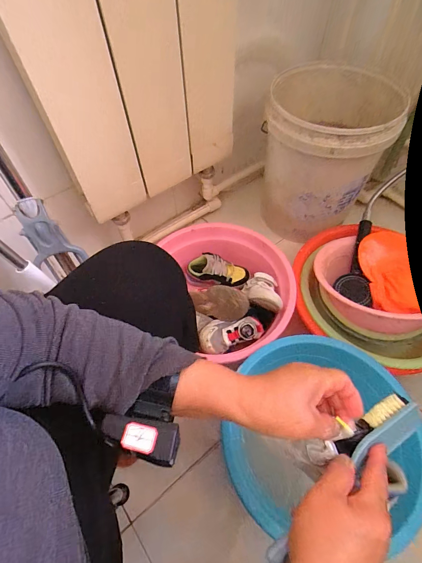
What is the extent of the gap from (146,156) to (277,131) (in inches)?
11.87

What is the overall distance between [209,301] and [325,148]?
16.27 inches

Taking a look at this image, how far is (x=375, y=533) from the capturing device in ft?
0.743

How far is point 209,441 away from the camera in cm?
64.0

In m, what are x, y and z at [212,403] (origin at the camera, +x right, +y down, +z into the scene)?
(0.002, 0.112, 0.274)

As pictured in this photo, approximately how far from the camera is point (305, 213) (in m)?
0.816

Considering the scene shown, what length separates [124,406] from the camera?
0.891 ft

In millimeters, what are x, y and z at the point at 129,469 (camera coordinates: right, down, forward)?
(-167, 385, 610)

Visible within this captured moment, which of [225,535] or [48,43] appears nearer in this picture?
[48,43]

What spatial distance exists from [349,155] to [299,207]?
0.195 metres

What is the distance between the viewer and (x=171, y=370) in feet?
0.894

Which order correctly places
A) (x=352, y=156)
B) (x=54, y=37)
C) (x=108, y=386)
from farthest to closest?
(x=352, y=156), (x=54, y=37), (x=108, y=386)

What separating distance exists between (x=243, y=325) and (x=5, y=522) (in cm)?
53.2

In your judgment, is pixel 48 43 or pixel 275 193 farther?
pixel 275 193

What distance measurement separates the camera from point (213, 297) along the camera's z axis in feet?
2.313

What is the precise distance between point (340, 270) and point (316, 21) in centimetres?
68.0

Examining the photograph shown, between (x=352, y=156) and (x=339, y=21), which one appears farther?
(x=339, y=21)

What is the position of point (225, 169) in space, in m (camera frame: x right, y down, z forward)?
(0.049, -0.377, 1.006)

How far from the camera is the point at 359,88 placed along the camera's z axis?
0.754 meters

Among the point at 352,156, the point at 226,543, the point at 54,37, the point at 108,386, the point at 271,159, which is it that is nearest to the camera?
the point at 108,386

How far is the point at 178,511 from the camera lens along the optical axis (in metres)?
0.585

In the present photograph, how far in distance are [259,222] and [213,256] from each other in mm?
293

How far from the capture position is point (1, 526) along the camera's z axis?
6.66 inches
